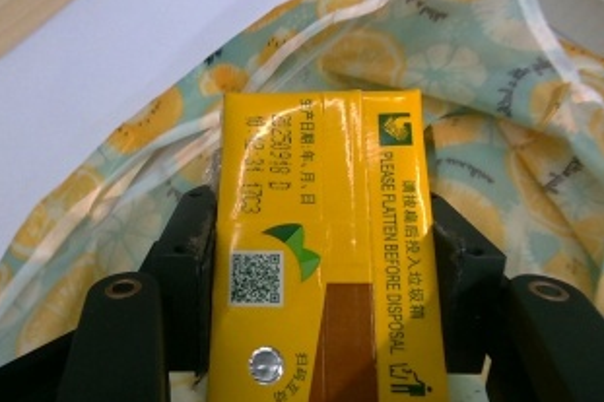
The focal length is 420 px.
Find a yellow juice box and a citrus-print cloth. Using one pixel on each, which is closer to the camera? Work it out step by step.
Yellow juice box: at (327, 342), depth ≈ 7.7 cm
Citrus-print cloth: at (548, 117), depth ≈ 16.4 cm
Comparison: 7.7 < 16.4
Answer: yellow juice box
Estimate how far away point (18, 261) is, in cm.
17.9
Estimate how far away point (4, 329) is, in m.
0.163
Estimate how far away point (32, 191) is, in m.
0.245
